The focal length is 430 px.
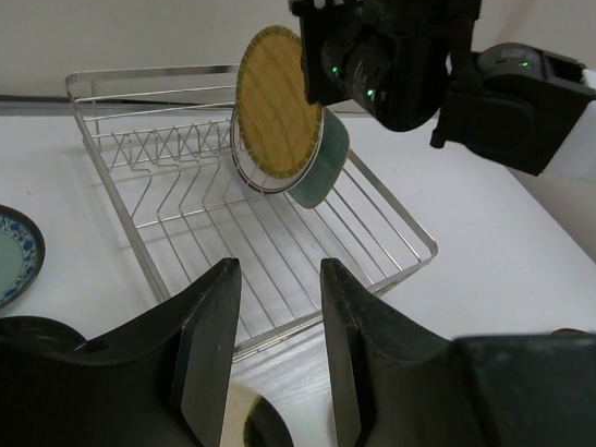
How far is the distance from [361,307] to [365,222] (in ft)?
1.84

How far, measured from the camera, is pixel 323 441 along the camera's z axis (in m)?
0.42

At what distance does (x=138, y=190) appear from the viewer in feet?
1.85

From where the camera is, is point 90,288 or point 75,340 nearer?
point 75,340

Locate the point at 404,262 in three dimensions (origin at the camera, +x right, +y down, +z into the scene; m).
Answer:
(0.155, 0.056, 0.619)

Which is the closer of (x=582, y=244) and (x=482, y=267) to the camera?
(x=482, y=267)

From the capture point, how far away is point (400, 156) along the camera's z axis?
806 mm

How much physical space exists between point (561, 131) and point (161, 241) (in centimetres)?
42.8

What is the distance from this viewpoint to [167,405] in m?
0.07

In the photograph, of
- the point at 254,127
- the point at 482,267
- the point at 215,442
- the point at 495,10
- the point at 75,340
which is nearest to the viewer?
the point at 215,442

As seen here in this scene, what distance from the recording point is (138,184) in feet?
1.87

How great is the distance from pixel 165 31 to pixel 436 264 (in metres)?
0.53

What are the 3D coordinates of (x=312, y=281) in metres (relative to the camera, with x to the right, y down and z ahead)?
(0.018, 0.074, 0.546)

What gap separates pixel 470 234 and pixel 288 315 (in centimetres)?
37.4

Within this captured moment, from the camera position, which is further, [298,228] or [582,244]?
[582,244]

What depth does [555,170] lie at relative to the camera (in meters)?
0.27

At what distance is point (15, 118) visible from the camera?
1.912 ft

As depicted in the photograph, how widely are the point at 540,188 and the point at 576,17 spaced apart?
32.4 centimetres

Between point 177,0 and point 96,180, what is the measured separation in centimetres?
27.7

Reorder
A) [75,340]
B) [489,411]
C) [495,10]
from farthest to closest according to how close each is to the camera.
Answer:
1. [495,10]
2. [75,340]
3. [489,411]

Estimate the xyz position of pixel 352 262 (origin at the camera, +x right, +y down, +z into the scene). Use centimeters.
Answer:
(7.5, 5.3, 58.9)

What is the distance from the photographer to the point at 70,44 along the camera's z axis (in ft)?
1.91

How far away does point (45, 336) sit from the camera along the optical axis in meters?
0.39
